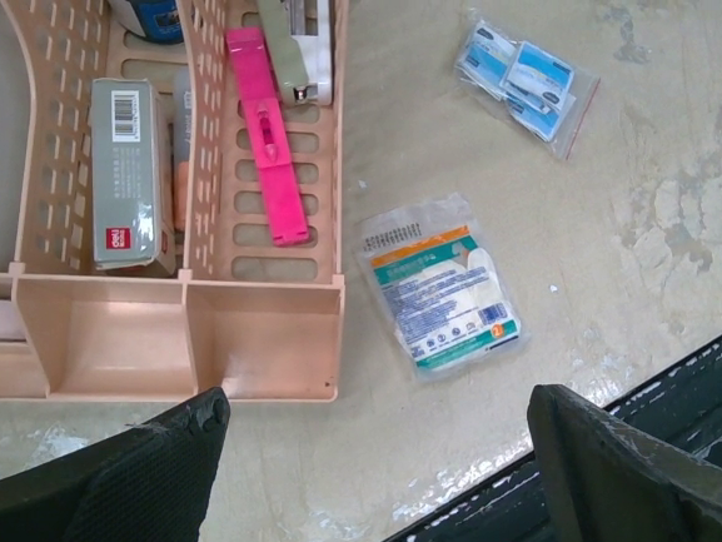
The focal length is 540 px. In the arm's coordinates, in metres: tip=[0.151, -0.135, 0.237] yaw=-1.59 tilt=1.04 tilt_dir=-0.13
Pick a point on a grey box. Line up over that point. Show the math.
Grey box: pixel (130, 128)
Where the gripper would land: (345, 406)
Gap right in the image ≈ -0.134 m
Gap up in the image ≈ 0.158 m
Image right, in the arm's axes = (cos(yaw), sin(yaw)) = (cos(-1.59), sin(-1.59)) = (-0.019, -1.000)
Image up, in the arm's axes = (-sin(yaw), cos(yaw)) = (1.000, -0.019)
Move = gap right × image right + gap up × image up = -0.134 × (-0.019, -1.000) + 0.158 × (1.000, -0.019) = (0.161, 0.131) m
Target = tip + move = (0.151, -0.135) + (0.161, 0.131) = (0.312, -0.004) m
Length of the move = √(0.161² + 0.131²) = 0.208 m
Lined up before the move (within 0.02 m)? 0.208 ≥ 0.02, so no
